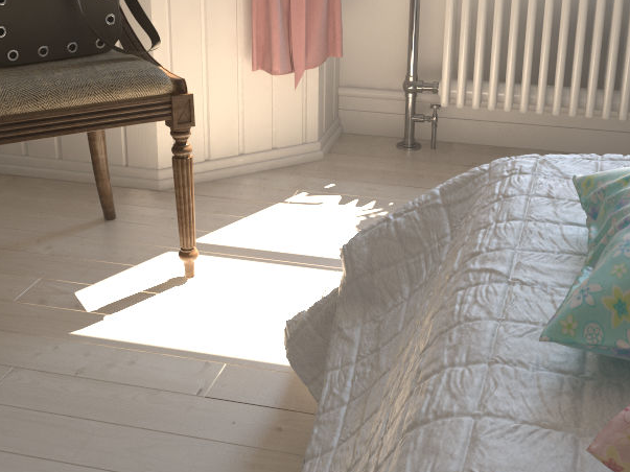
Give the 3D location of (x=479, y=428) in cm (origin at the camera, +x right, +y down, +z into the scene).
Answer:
(13, 15, 73)

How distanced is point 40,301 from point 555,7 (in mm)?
1728

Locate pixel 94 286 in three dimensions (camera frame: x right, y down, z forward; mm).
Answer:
(-480, 108, 2035)

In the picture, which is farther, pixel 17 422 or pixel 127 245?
pixel 127 245

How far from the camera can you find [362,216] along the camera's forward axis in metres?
2.40

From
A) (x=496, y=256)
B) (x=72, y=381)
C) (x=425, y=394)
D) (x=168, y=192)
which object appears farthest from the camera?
(x=168, y=192)

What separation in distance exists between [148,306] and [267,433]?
20.0 inches

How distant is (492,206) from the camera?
1.18 meters

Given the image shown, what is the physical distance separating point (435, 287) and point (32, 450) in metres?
0.76

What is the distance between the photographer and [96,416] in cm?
160

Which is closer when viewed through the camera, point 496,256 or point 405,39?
point 496,256

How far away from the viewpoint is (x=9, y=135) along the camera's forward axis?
5.79 feet

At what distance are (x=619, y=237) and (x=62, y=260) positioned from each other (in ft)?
5.14

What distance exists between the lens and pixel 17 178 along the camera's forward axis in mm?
2640

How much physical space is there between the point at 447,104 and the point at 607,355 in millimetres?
2052

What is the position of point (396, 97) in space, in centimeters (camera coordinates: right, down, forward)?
(26, -45, 296)

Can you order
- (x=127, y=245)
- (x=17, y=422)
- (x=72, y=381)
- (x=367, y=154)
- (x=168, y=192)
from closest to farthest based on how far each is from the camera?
1. (x=17, y=422)
2. (x=72, y=381)
3. (x=127, y=245)
4. (x=168, y=192)
5. (x=367, y=154)

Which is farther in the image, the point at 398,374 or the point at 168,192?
the point at 168,192

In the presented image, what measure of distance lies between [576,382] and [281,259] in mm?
1410

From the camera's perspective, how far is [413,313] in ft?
3.98

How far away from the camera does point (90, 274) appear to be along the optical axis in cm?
209

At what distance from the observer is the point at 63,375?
5.63 feet

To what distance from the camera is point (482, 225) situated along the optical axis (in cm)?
113
